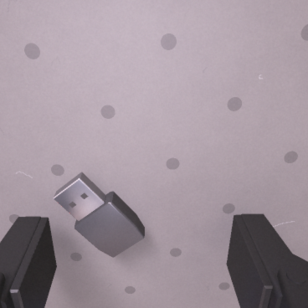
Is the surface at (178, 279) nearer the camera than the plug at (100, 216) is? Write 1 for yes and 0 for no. 0
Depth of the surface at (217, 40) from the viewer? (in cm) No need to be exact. 9
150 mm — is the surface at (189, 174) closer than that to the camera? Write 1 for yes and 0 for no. 1
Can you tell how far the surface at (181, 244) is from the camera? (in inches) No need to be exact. 5
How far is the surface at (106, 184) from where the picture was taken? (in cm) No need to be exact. 11
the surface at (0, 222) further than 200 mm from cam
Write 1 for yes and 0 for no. 0
